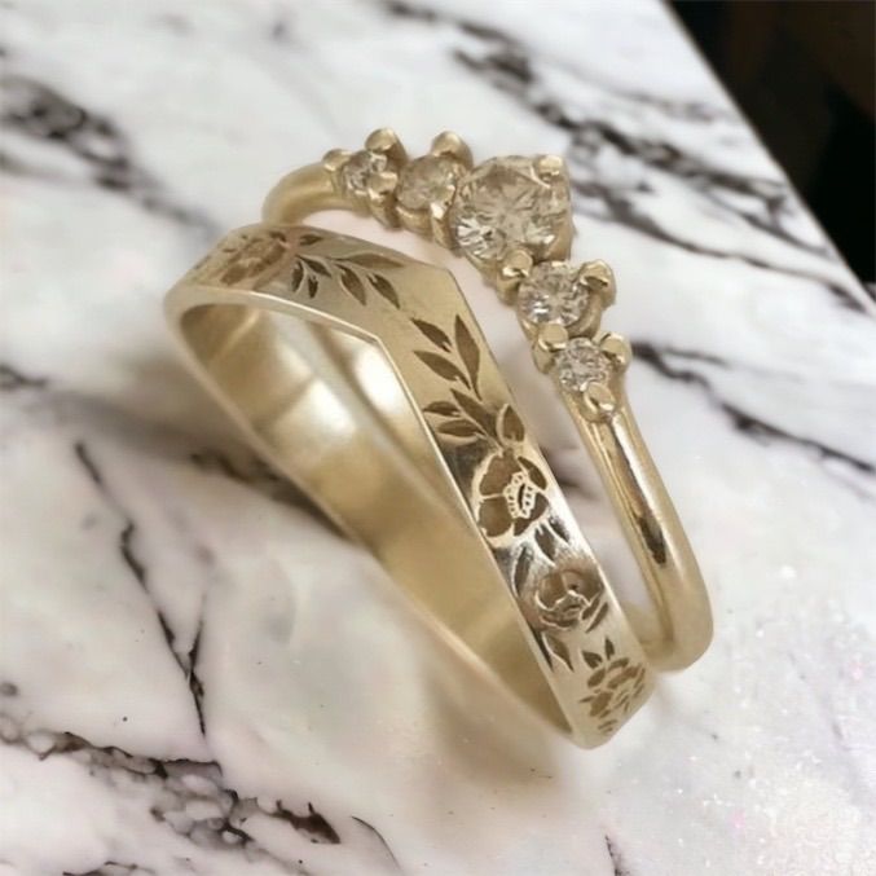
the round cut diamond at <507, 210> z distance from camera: 5.8 centimeters
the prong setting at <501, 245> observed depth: 5.7 centimeters
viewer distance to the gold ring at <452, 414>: 5.5 centimeters
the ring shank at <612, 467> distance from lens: 5.4 centimeters
